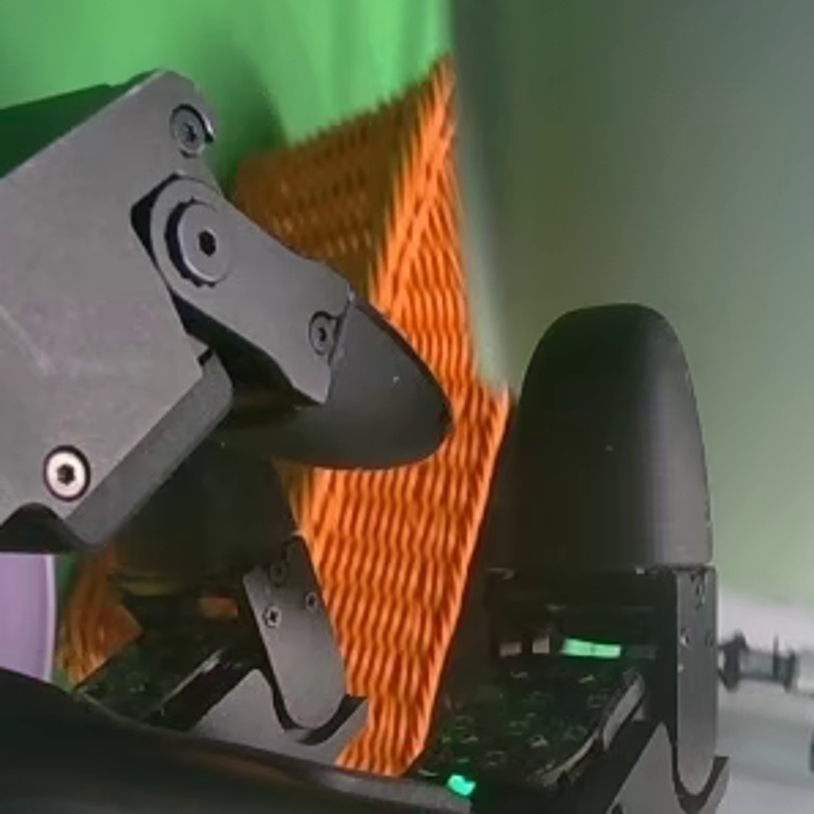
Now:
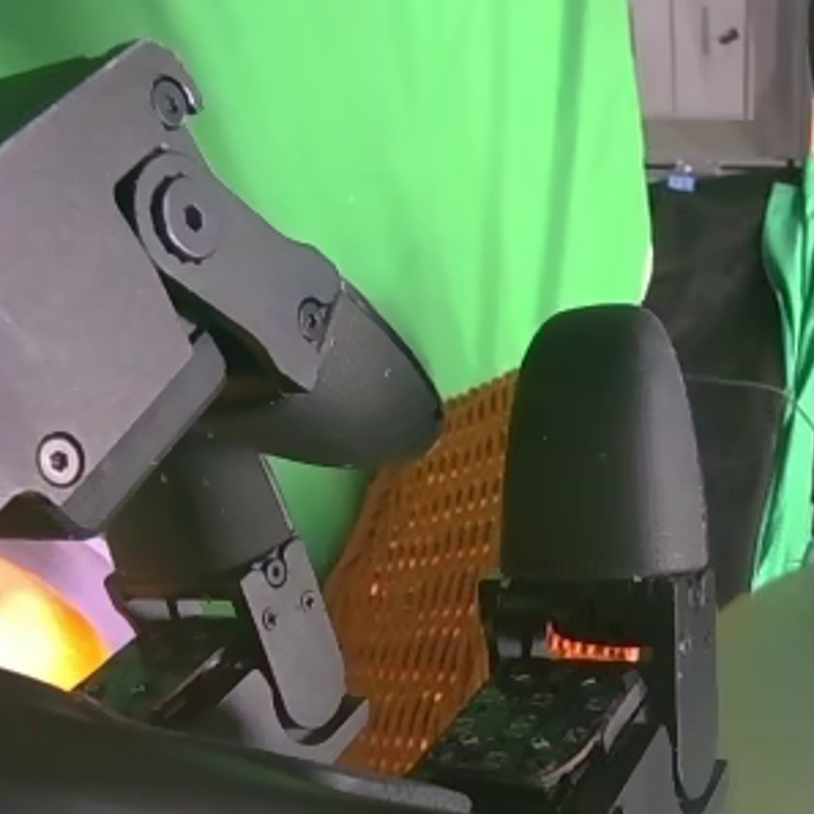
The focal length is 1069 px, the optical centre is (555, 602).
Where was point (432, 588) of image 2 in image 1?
hidden
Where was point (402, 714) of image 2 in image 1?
hidden
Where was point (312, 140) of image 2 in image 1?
out of view
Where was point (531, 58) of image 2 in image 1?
out of view
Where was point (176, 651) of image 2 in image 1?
on the gripper
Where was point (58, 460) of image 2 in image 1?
on the gripper
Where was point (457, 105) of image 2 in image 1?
out of view
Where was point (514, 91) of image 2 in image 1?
out of view
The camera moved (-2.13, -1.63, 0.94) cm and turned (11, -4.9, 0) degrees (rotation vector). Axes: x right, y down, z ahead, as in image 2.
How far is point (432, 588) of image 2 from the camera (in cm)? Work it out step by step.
In image 1: hidden, so can't triangulate
Depth ≈ 34.7 cm
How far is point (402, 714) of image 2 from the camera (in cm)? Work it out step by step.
In image 1: hidden, so can't triangulate
Depth ≈ 32.0 cm
